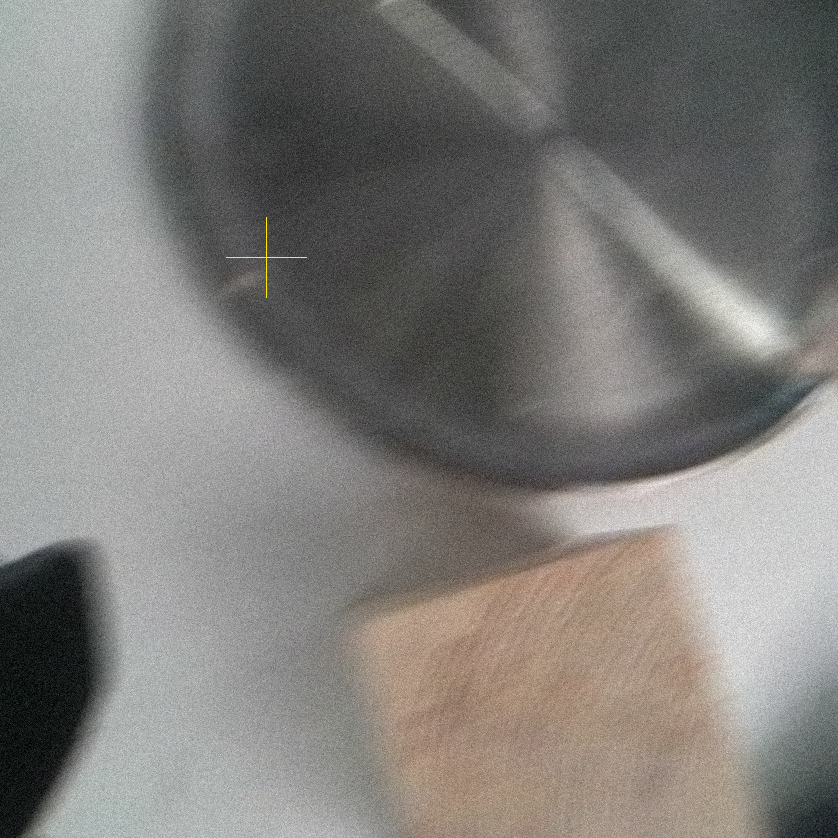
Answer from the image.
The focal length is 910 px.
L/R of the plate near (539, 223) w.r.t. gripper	right
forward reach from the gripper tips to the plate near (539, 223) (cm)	22.1
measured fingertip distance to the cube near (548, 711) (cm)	9.8
